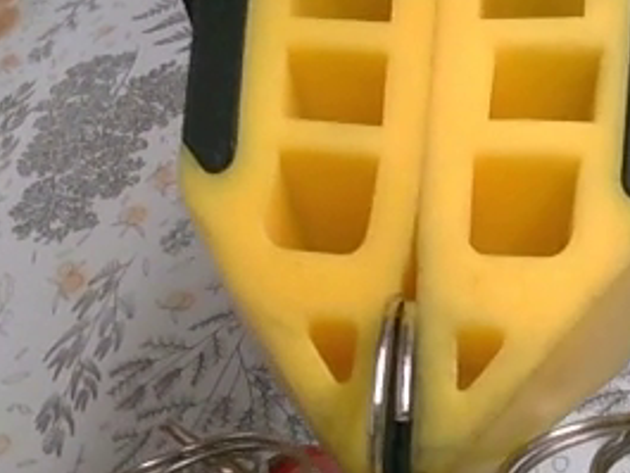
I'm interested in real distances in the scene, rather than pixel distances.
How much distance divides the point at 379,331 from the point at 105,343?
35.6 cm

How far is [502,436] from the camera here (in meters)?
0.091

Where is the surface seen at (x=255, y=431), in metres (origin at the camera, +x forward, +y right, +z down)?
(0.376, -0.024, 0.080)

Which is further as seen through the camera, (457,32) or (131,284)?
(131,284)

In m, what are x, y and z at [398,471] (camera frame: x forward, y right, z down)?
(0.088, 0.008, 0.023)

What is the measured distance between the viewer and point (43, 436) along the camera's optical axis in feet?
1.318

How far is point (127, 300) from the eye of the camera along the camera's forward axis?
1.454 feet

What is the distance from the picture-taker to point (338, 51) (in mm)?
96

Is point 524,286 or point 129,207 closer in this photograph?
point 524,286

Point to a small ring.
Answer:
[393,398]

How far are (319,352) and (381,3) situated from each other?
0.130 feet

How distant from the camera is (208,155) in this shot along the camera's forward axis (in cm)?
9.6

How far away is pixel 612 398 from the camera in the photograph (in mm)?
343

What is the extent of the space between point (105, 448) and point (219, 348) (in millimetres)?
64

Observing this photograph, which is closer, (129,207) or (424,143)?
(424,143)

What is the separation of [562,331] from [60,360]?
373 mm

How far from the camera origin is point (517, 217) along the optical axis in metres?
0.096

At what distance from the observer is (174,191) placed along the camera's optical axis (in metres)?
0.486
